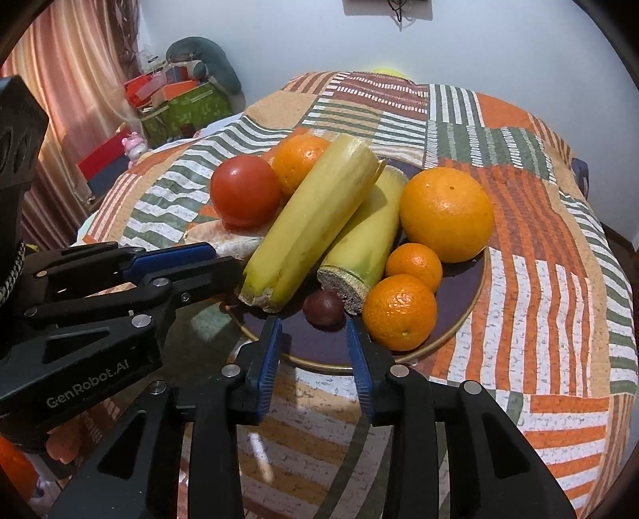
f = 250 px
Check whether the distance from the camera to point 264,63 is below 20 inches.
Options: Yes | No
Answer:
No
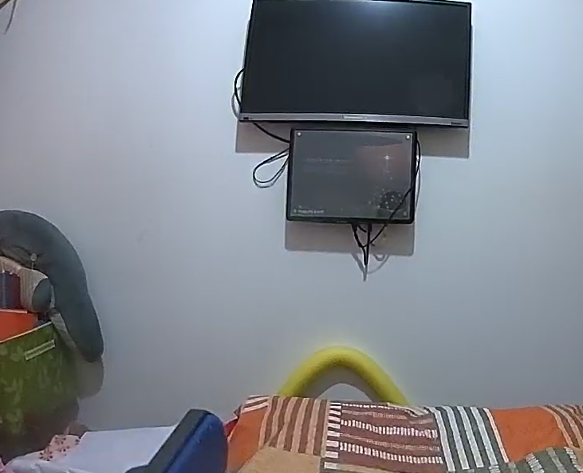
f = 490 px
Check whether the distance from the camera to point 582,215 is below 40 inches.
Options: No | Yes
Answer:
No
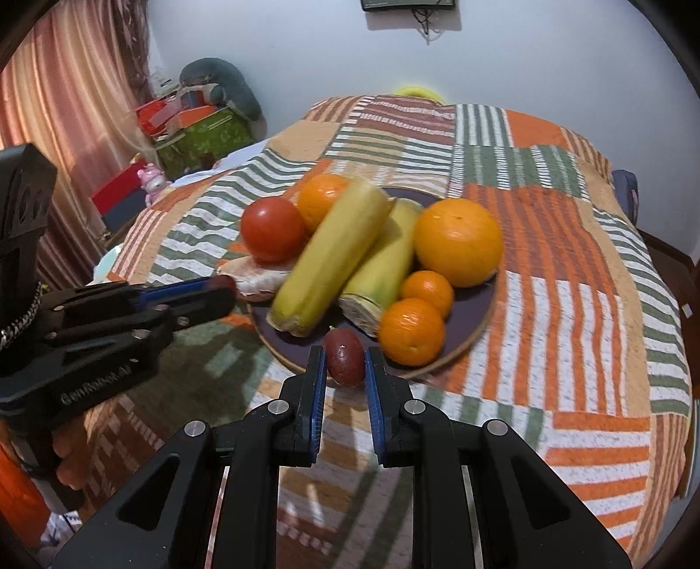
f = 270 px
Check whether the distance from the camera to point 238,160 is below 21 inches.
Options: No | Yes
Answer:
No
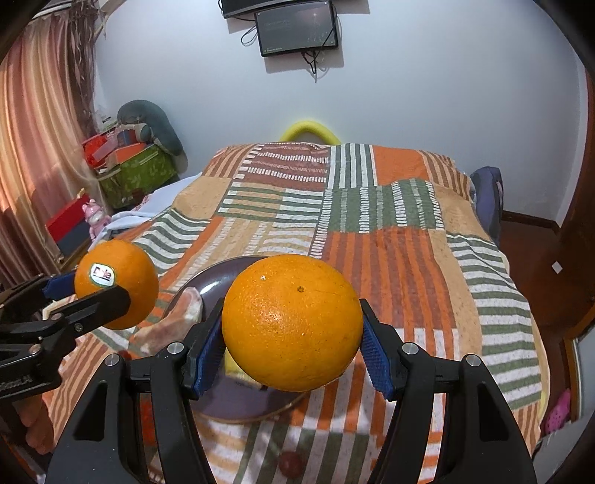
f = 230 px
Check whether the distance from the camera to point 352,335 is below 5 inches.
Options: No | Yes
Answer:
Yes
